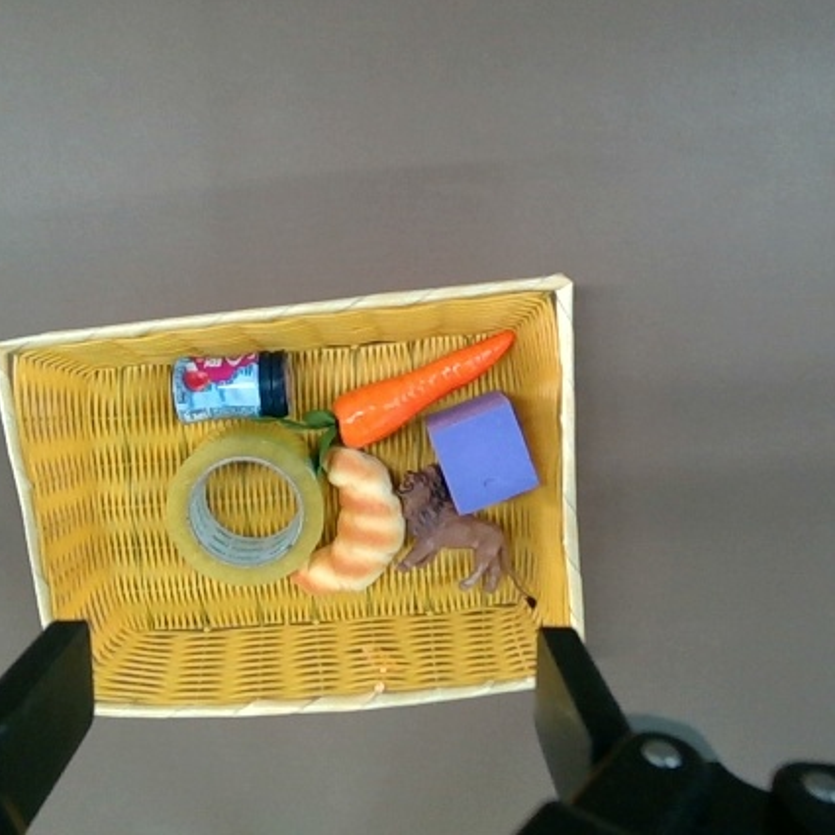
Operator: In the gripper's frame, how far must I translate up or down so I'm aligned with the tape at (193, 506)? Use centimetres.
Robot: down: 8 centimetres
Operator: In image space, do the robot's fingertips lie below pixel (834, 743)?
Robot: no
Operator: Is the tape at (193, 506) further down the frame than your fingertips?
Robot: no
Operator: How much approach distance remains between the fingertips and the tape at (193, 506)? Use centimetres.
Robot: 37 centimetres
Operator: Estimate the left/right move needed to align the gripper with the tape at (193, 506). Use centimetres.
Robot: left: 11 centimetres
